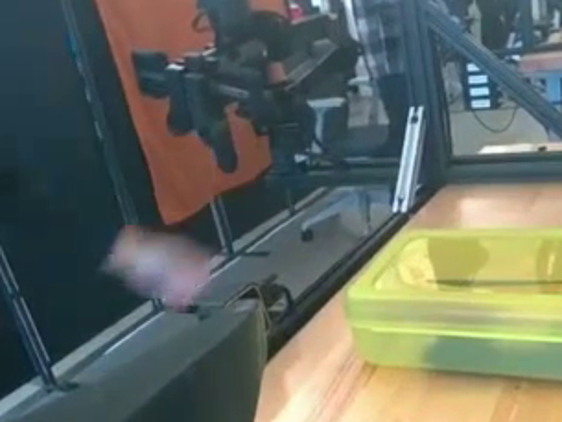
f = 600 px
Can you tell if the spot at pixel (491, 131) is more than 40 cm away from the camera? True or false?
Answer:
true
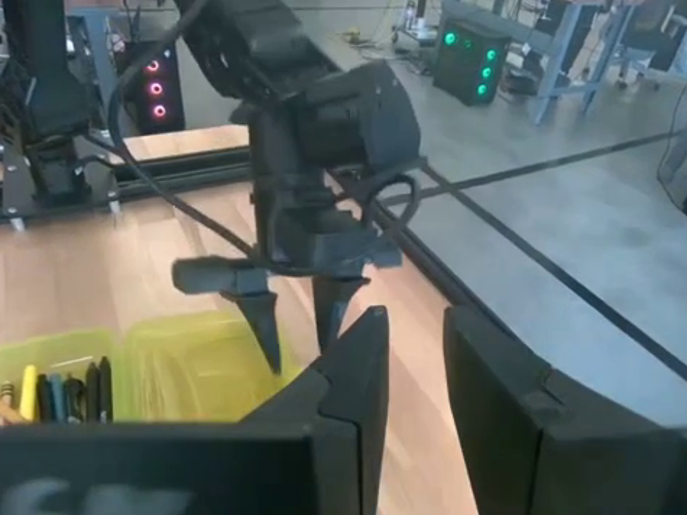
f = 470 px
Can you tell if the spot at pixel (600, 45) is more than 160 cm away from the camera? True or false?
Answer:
true
